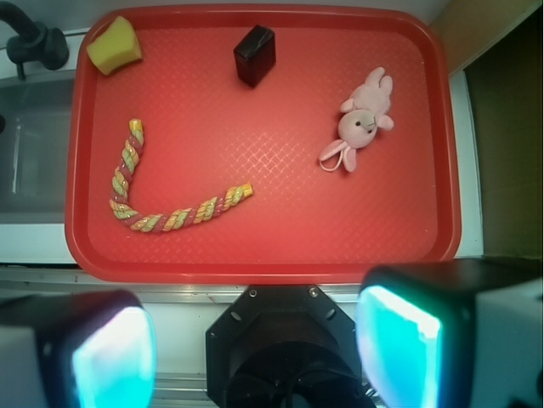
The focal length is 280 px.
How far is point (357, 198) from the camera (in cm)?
29.0
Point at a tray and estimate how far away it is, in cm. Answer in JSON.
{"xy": [263, 270], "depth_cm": 27.5}
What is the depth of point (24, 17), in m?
0.247
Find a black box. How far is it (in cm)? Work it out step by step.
Location: (255, 54)
Edge pixels: (238, 74), (274, 34)
Size in the image = sqrt((274 - 238)^2 + (74 - 34)^2) = 54 px
Real size ≈ 5.2 cm
Distance from the camera = focal length * real size / size in the image = 280 * 5.2 / 54 = 27.0 cm
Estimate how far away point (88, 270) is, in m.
0.272
